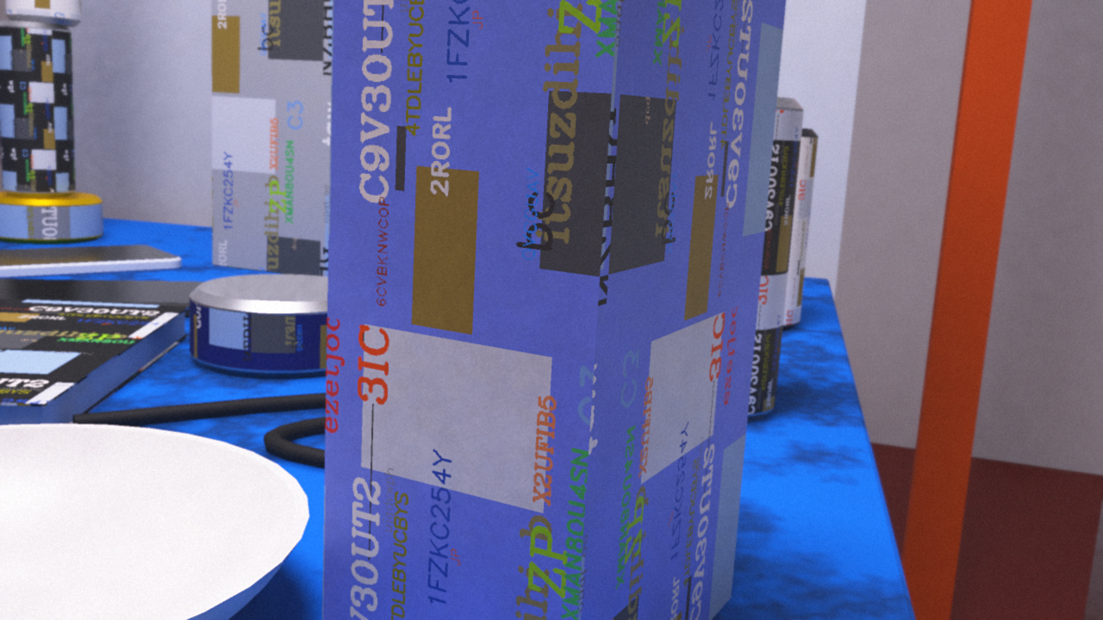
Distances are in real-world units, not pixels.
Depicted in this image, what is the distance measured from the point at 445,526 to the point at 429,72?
3.35 inches

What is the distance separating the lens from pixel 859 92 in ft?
9.00

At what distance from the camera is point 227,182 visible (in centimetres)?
75.6

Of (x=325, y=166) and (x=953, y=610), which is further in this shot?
(x=953, y=610)

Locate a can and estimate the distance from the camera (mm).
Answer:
(36, 109), 816 mm

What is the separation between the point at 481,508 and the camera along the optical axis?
19.8cm

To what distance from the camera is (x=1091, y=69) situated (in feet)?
8.42

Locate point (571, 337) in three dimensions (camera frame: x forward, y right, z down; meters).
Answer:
(0.184, 0.004, 0.005)

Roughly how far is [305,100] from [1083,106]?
2395 millimetres

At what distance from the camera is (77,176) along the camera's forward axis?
3.610 ft

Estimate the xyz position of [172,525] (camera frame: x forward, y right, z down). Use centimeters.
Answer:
(27.9, -10.0, 5.7)

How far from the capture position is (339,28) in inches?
7.82

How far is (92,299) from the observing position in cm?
58.3

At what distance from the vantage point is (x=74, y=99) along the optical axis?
1086 millimetres

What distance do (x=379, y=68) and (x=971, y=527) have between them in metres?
2.35

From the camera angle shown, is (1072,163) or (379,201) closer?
(379,201)

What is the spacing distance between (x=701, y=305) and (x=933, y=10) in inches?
106.54

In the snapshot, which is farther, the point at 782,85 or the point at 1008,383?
the point at 1008,383
